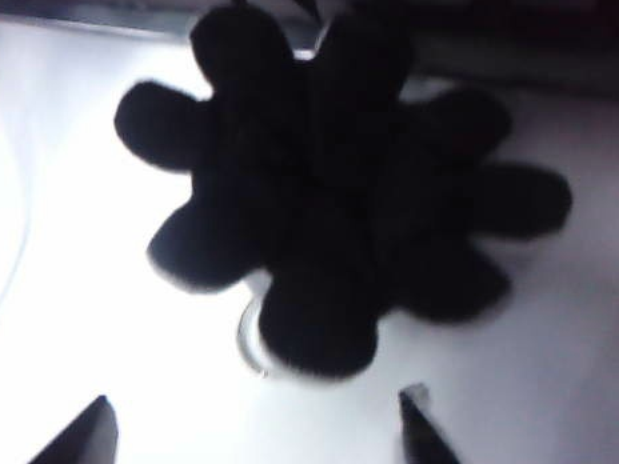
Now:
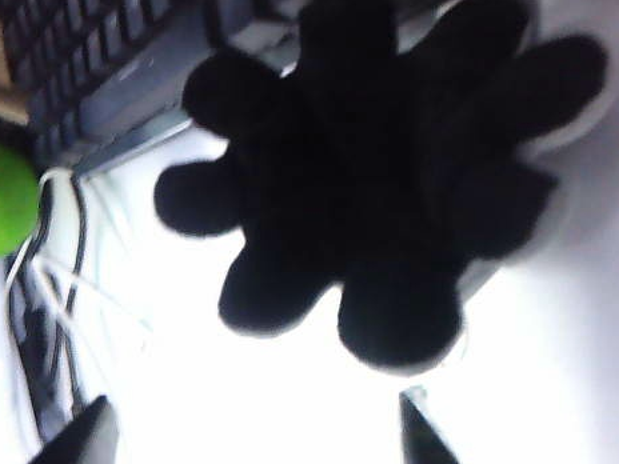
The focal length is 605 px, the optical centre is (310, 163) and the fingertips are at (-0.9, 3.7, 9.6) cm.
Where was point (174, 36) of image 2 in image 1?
out of view
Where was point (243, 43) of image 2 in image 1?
[261, 5]
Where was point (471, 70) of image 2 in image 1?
[454, 150]
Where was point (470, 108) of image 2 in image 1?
[447, 183]
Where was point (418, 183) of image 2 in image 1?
[376, 222]
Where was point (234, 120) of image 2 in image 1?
[234, 76]
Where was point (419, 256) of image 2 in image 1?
[359, 287]
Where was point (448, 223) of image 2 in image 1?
[397, 271]
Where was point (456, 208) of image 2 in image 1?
[410, 262]
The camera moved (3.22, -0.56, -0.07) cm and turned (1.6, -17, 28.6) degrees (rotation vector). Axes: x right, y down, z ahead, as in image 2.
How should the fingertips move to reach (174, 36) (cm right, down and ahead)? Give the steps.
Match in image 1: out of view, so can't triangulate
Estimated depth ≈ 18.4 cm
Right of the camera = (x - centre x) · depth / focal length = (174 - 310) · 18.4 / 605 = -4.1 cm
Down from the camera = (y - centre y) · depth / focal length = (36 - 163) · 18.4 / 605 = -3.9 cm
From the fingertips = (right, down, depth) - fingertips = (-4.1, -3.9, 18.4) - (-0.9, 3.7, 9.6) = (-3.2, -7.6, 8.8) cm
Between the fingers? no
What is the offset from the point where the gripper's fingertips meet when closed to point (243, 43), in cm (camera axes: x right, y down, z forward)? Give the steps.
Match in image 1: (261, 5)
Lens distortion: small
With the camera's turn undone = (261, 5) rotated by (-1.6, 17, -28.6) degrees = (369, 21)
Shift in x = 369 - 243 = 126 px
Pixels from centre = 369 - 310 = 59 px
Depth = (focal length · move right - pixels from centre · move ahead) / shift = (605 · 3.22 - 59 · (-0.07)) / 126 = (1948.1 - (-4.13)) / 126 = 1952.23 / 126 = 15.5 cm
Right of the camera = (x - centre x) · depth / focal length = (243 - 310) · 15.5 / 605 = -1.7 cm
Down from the camera = (y - centre y) · depth / focal length = (43 - 163) · 15.5 / 605 = -3.1 cm
From the fingertips = (right, down, depth) - fingertips = (-1.7, -3.1, 15.5) - (-0.9, 3.7, 9.6) = (-0.8, -6.8, 5.9) cm
Between the fingers? no
